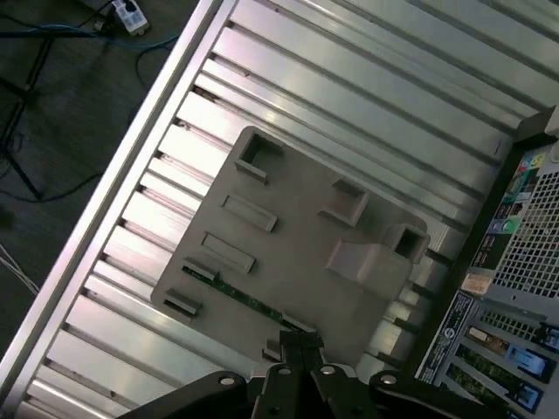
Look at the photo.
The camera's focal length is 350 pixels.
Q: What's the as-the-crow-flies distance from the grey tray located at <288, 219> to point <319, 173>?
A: approx 5.7 cm
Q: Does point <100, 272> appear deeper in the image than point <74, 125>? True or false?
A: False
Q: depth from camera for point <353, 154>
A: 36.4 cm.
